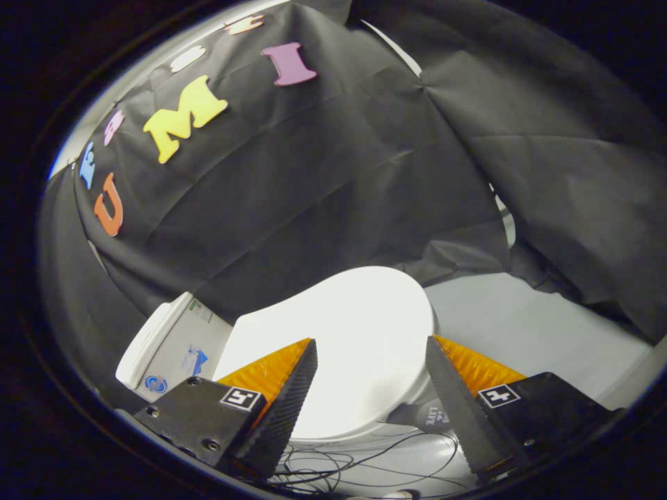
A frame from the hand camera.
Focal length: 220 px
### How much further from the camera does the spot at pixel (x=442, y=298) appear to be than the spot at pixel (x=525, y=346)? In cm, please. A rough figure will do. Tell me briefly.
About 45 centimeters.

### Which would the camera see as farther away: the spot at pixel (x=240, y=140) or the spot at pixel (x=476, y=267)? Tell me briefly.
The spot at pixel (x=476, y=267) is the farther one.

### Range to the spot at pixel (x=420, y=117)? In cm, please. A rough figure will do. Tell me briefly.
That's 63 centimeters.

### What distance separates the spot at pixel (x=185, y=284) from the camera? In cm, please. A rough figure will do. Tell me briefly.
I'd estimate 99 centimeters.

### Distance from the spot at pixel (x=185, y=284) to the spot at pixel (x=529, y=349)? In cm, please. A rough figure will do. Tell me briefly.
Looks like 148 centimeters.

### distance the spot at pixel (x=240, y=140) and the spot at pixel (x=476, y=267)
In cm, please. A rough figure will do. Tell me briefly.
About 118 centimeters apart.

